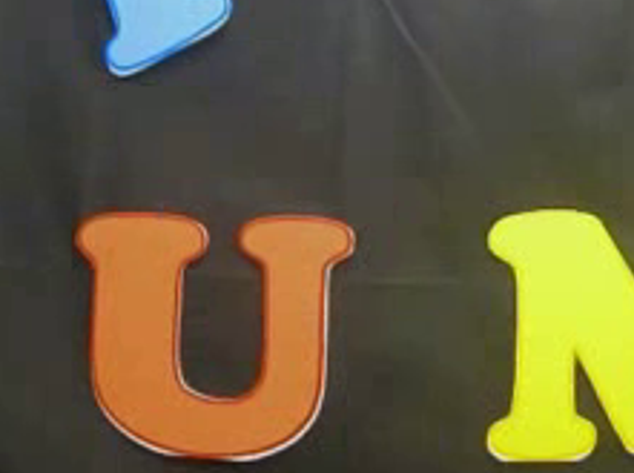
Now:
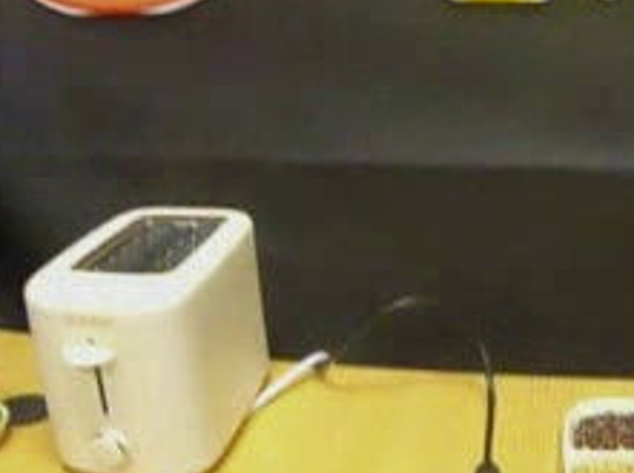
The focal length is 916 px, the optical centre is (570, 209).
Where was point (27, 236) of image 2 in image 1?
out of view
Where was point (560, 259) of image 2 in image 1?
out of view
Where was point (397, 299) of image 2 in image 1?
out of view
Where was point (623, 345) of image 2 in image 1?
out of view
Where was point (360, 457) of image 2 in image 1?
out of view
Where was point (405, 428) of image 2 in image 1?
out of view
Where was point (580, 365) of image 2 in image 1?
out of view
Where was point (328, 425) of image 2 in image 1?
out of view
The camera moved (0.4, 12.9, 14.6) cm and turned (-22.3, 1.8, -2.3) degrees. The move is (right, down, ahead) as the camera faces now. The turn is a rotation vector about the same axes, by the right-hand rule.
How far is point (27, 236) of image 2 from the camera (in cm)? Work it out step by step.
Same point in image 1: out of view, so can't triangulate
Depth by eye: about 81.8 cm
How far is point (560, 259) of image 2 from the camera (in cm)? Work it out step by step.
Same point in image 1: out of view, so can't triangulate
Depth by eye: about 85.1 cm
